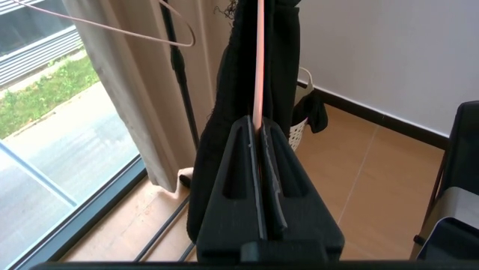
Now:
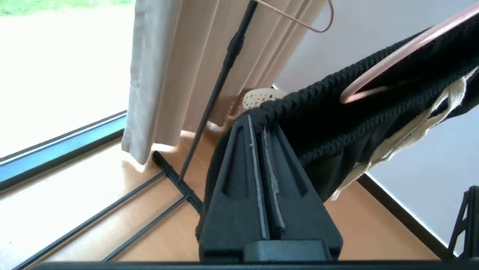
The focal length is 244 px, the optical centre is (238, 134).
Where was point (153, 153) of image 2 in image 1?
[180, 178]
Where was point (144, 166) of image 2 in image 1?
[176, 192]
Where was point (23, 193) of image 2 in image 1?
[87, 246]
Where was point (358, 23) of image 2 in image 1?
out of view
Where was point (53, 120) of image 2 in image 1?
[92, 178]
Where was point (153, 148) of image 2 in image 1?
[179, 174]
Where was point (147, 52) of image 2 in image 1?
[121, 98]
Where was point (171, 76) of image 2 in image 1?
[158, 107]
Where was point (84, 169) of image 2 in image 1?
[128, 210]
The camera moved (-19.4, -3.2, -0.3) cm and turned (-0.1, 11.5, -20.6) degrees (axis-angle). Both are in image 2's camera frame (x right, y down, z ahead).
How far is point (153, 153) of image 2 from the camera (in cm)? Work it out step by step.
Same point in image 1: (180, 178)
Lens distortion: small
Without the rotation = (180, 178) rotated by (0.1, -11.5, 20.6) degrees = (113, 147)
Disparity in x = 113 − 153 = -40 px
Pixels from centre = 113 − 238 = -125 px
Depth = (focal length × move right − pixels from centre × move ahead) ÷ disparity = (244 × (-19.4) − (-125) × (-0.3)) ÷ (-40) = (-4733.6 − 37.5) ÷ (-40) = -4771.1 ÷ (-40) = 119.3 cm
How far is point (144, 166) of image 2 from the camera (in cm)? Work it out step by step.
Same point in image 1: (176, 192)
Lens distortion: small
Without the rotation = (176, 192) rotated by (0.1, -11.5, 20.6) degrees = (103, 160)
Disparity in x = 103 − 144 = -41 px
Pixels from centre = 103 − 238 = -135 px
Depth = (focal length × move right − pixels from centre × move ahead) ÷ disparity = (244 × (-19.4) − (-135) × (-0.3)) ÷ (-41) = (-4733.6 − 40.5) ÷ (-41) = -4774.1 ÷ (-41) = 116.4 cm
